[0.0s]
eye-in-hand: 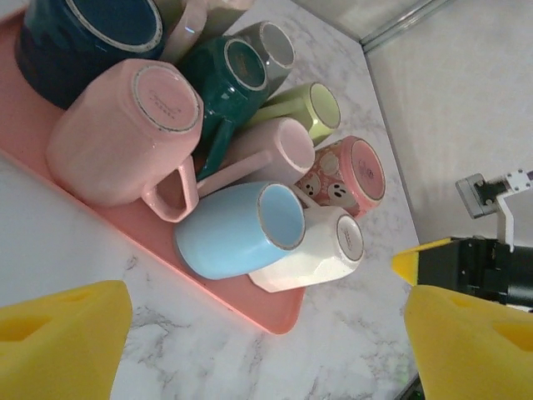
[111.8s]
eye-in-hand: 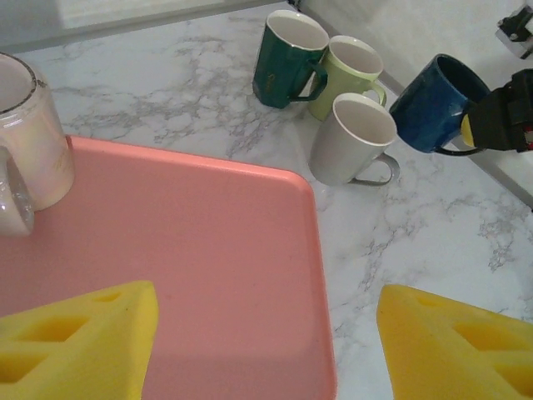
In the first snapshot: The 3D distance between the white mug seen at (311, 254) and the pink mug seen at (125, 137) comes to 0.185 m.
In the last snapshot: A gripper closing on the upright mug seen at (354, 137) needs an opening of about 0.093 m.
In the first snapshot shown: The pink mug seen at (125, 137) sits 0.193 m from the camera.
